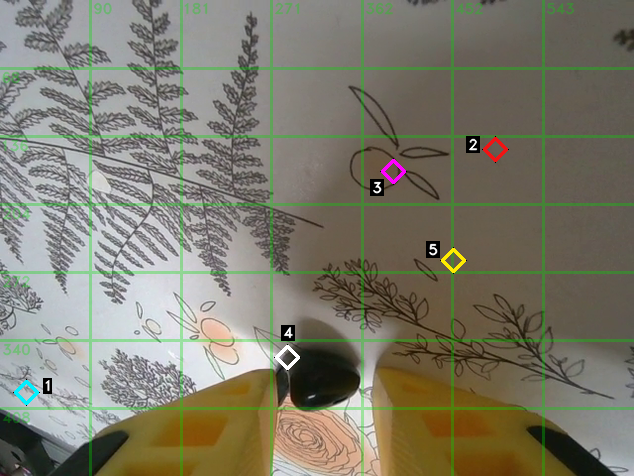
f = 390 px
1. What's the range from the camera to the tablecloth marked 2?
5.7 cm
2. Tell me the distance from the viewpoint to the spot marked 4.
10.0 cm
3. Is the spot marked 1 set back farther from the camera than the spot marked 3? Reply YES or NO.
YES
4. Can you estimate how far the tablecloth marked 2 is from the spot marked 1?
23.9 cm
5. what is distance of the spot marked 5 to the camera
6.9 cm
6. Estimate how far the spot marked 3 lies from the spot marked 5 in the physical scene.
2.0 cm
